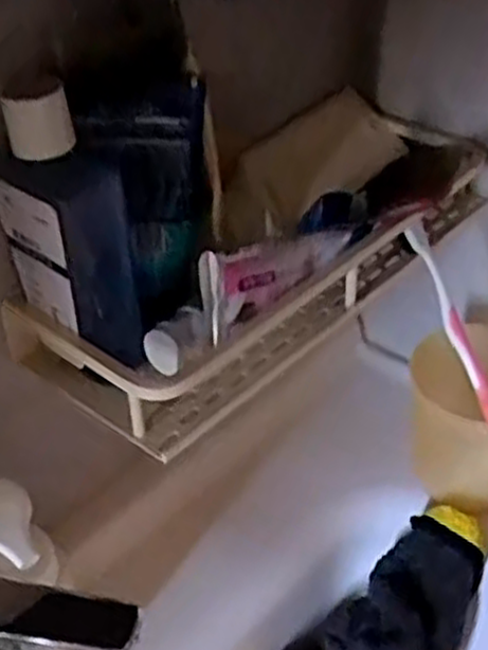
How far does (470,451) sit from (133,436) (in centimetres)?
22.2

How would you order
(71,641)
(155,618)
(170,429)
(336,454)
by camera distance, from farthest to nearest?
(336,454) → (155,618) → (170,429) → (71,641)

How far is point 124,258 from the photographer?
0.416m

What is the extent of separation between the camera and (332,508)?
59.4cm

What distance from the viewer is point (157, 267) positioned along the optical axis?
1.415ft

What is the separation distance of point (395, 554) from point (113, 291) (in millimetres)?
270

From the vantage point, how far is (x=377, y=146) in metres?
0.565

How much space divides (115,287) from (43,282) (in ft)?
0.113

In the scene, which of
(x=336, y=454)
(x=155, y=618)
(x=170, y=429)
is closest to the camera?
(x=170, y=429)

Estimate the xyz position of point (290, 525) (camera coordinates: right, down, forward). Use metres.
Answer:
(0.033, 0.142, 0.587)

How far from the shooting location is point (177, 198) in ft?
1.391

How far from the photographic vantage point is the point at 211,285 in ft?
1.293

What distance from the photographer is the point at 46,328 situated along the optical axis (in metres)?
0.410

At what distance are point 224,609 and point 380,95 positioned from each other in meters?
0.363

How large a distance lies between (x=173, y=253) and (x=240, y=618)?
0.272 meters

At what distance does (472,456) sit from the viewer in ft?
1.678

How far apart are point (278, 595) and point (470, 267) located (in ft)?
0.847

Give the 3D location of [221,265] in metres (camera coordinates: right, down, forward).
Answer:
(-0.010, -0.027, 0.392)

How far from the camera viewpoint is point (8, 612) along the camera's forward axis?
354mm

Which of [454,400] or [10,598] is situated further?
[454,400]

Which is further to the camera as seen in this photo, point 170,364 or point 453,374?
point 453,374

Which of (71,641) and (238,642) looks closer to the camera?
(71,641)

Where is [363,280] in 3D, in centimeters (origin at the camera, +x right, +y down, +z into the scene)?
(7.1, -2.6, 49.8)
